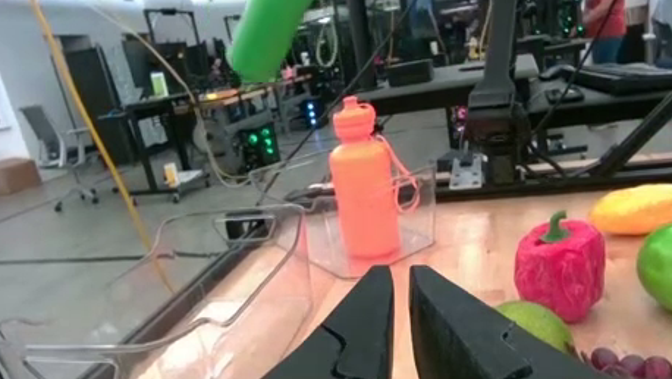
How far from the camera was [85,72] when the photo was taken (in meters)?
4.615

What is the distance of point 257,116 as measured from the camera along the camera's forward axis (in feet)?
15.796

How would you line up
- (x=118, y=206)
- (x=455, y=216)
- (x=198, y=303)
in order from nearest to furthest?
(x=198, y=303) < (x=455, y=216) < (x=118, y=206)

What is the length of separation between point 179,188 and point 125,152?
549 millimetres

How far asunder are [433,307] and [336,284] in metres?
0.471

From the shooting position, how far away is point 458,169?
0.801m

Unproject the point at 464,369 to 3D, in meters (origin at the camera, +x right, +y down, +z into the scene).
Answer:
(0.019, 0.026, 0.069)

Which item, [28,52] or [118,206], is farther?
[28,52]

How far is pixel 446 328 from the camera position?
0.248 ft

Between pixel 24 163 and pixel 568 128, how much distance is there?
19.498 ft

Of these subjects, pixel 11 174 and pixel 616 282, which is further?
pixel 11 174

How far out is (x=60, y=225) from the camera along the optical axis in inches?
164.10

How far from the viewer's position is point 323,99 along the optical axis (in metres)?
5.401

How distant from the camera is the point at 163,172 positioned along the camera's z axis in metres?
4.445

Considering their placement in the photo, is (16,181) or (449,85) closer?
(449,85)

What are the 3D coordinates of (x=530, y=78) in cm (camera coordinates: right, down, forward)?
(48.3, -27.4, 116.3)

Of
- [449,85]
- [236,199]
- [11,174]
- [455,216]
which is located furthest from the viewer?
[11,174]

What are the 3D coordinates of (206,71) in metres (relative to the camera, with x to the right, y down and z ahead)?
(-1.291, -1.176, 4.813)

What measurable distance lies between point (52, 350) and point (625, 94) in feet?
3.767

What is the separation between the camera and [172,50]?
178.47 inches

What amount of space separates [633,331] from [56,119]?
6559 millimetres

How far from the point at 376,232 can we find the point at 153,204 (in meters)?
3.954

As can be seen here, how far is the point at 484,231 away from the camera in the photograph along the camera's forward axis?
0.613 metres
